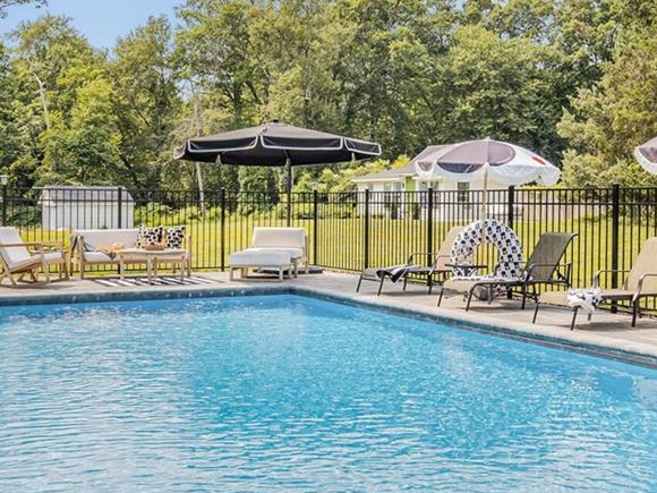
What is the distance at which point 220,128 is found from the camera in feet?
155

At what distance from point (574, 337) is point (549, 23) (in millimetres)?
47968

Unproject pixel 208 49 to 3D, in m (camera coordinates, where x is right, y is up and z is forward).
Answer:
(-6.95, 11.45, 50.34)

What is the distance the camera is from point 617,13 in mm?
43942

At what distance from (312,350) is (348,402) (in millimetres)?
2221

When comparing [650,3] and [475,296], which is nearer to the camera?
[475,296]

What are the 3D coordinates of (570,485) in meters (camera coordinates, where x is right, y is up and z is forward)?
(1.30, -1.28, 4.73)

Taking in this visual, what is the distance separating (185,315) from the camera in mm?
11435

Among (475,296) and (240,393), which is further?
(475,296)

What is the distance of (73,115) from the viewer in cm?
4614

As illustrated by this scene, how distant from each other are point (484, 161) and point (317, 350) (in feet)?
11.4

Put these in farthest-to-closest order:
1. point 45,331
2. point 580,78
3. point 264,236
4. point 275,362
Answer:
1. point 580,78
2. point 264,236
3. point 45,331
4. point 275,362

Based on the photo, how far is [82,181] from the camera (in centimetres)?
4481

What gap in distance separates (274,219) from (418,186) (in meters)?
11.7

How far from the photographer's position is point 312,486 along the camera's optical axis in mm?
4699

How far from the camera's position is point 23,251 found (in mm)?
13507

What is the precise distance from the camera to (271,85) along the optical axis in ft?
151

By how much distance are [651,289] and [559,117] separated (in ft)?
132

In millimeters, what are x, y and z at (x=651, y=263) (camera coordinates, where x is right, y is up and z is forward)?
(3380, -175, 9155)

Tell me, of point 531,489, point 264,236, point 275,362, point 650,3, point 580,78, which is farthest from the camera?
point 580,78

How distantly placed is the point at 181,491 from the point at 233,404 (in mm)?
1912

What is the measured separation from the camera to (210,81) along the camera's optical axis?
50937 mm

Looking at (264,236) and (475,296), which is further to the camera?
(264,236)
